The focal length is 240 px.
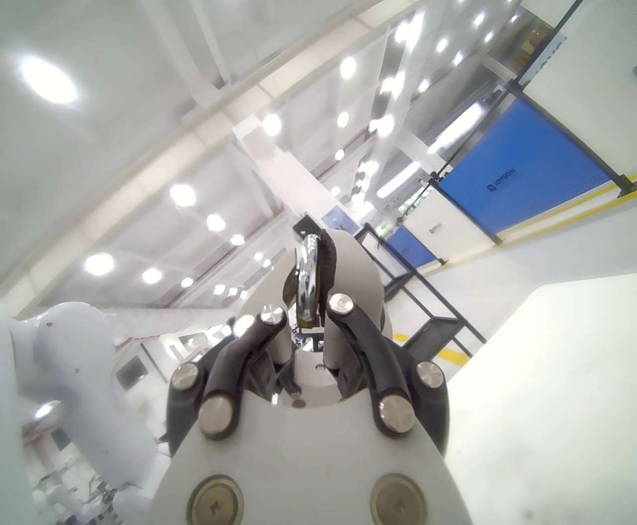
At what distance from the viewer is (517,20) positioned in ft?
13.386

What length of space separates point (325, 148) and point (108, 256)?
13.699 feet

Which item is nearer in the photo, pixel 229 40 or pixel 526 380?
pixel 526 380

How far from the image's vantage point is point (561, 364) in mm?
341

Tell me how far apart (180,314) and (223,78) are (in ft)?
16.341

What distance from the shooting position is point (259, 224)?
18.347ft

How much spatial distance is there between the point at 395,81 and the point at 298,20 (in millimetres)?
2076

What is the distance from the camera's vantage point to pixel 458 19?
3806 mm

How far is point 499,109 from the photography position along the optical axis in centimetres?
176.0

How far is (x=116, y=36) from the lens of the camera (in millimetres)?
1926

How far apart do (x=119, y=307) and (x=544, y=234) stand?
6240mm

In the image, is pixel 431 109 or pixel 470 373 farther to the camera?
pixel 431 109

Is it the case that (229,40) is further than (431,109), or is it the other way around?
(431,109)

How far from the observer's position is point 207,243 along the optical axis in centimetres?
487.3

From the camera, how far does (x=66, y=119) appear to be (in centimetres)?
209.4

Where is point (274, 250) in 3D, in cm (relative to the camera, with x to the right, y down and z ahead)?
(-109.6, -0.9, 630.4)

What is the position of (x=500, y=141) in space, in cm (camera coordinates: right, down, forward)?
(154.1, -90.8, 192.5)
